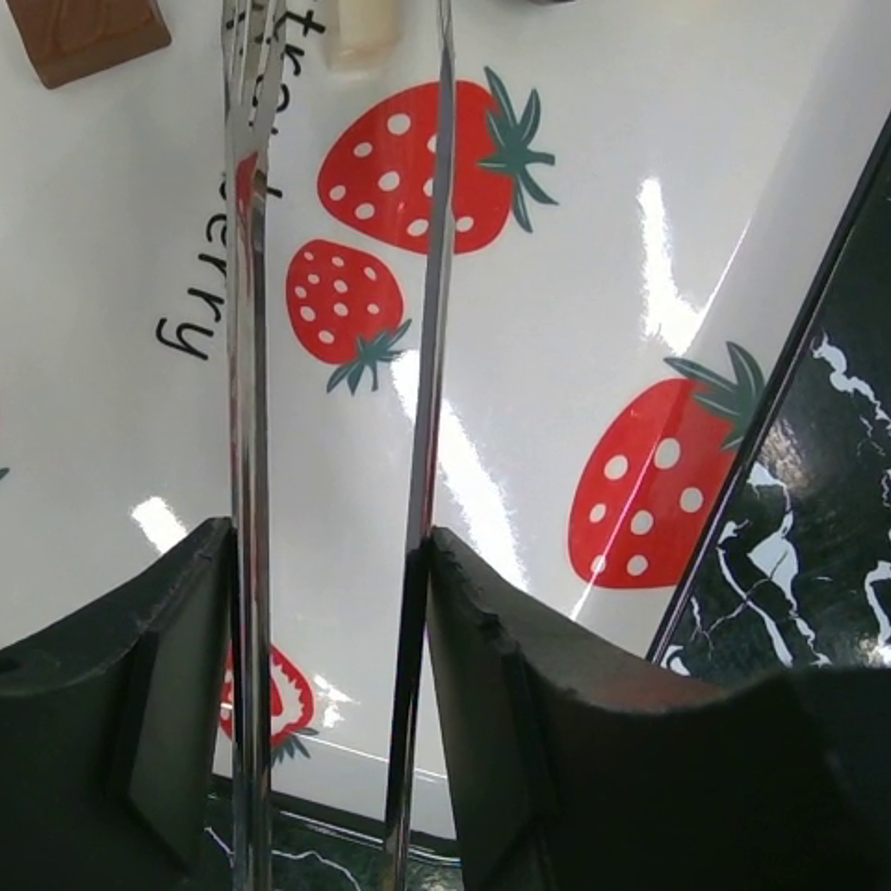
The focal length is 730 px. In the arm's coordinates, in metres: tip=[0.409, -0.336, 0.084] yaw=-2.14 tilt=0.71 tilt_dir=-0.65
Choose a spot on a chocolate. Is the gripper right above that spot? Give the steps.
Chocolate: pixel (75, 38)
Where the gripper would land: (318, 482)
Offset right in the picture ≈ -0.063 m
Offset up in the picture ≈ 0.117 m
Picture right, in the arm's axes = (cos(yaw), sin(yaw)) = (cos(-2.14), sin(-2.14)) = (-0.539, -0.842)
Picture up, in the arm's axes = (-sin(yaw), cos(yaw)) = (0.842, -0.539)
Move = offset right × picture right + offset up × picture up = -0.063 × (-0.539, -0.842) + 0.117 × (0.842, -0.539) = (0.132, -0.010) m
Goal = tip + move = (0.409, -0.336) + (0.132, -0.010) = (0.541, -0.346) m
Distance to move = √(0.132² + (-0.010)²) = 0.132 m
Lined up (within 0.02 m)? 0.132 ≥ 0.02, so no
